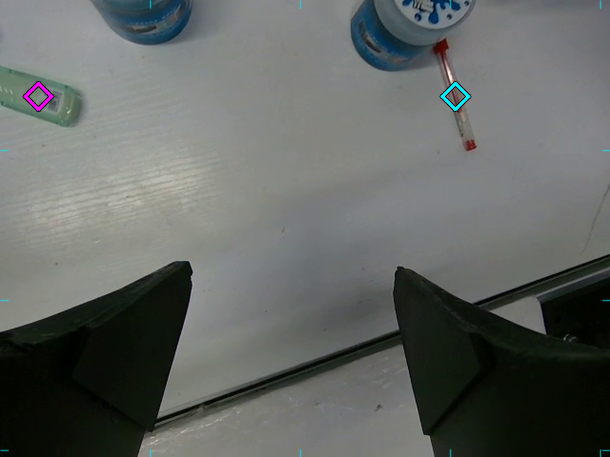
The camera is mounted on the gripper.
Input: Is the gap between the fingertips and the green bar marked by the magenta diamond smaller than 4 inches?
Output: No.
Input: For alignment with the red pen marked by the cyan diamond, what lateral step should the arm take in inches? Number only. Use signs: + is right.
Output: +5.1
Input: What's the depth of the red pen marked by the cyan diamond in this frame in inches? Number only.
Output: 12.2
